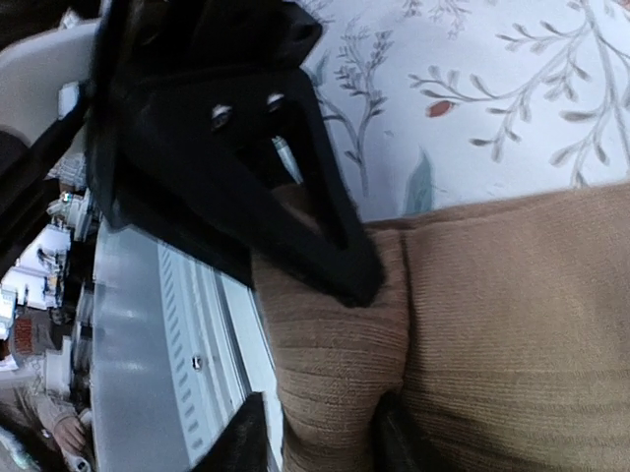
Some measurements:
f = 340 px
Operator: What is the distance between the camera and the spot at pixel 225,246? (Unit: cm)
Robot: 9.6 cm
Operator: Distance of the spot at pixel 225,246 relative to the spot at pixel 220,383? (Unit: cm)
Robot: 10.8 cm
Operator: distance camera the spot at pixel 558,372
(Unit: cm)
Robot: 6.1 cm
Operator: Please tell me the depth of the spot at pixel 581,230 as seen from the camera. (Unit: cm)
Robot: 6.6 cm
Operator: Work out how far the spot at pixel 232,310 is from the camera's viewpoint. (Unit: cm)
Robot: 17.5 cm
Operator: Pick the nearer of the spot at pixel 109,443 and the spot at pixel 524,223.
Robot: the spot at pixel 524,223
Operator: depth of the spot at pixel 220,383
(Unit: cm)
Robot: 16.6 cm
